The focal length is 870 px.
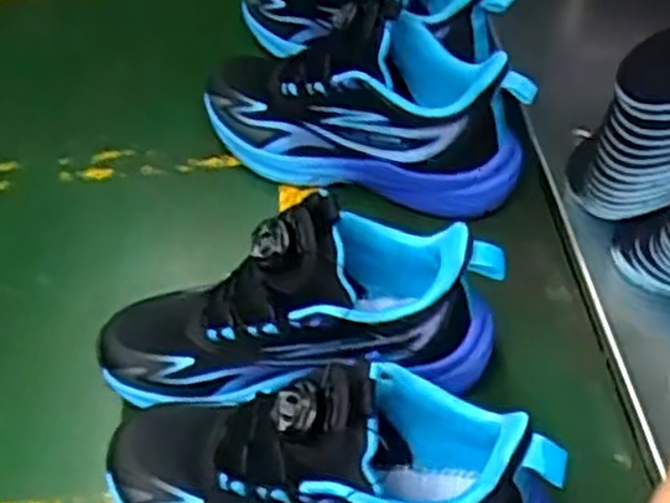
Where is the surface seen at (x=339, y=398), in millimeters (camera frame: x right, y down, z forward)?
(3, 64, 385)

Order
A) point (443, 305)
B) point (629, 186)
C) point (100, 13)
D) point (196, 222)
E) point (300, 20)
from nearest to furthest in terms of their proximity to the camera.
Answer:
point (443, 305), point (629, 186), point (196, 222), point (300, 20), point (100, 13)

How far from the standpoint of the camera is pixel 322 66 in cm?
61.4

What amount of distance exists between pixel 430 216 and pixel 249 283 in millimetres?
191

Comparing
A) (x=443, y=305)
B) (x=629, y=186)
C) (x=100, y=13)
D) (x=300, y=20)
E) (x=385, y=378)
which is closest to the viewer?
(x=385, y=378)

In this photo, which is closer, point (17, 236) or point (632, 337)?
point (632, 337)

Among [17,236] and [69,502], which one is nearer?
[69,502]

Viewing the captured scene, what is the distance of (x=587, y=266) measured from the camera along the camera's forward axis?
565 mm

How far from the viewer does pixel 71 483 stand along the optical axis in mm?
522

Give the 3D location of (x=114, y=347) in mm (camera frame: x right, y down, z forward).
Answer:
(-126, 55, 515)

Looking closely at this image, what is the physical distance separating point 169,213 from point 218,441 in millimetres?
261

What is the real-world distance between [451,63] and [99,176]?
29.3 cm

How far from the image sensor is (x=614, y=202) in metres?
0.531

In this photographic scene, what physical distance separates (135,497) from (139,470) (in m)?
0.014

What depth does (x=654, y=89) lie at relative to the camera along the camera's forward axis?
0.561 meters

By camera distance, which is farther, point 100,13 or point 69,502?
point 100,13

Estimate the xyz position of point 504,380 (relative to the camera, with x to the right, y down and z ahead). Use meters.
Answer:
(0.100, 0.076, 0.510)

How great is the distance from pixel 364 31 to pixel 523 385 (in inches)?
9.95

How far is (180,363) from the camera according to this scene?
0.499 metres

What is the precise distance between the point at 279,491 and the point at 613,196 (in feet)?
0.904

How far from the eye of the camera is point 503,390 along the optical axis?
50.7cm

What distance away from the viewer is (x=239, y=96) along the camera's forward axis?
675 millimetres

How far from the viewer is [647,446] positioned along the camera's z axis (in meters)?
0.480
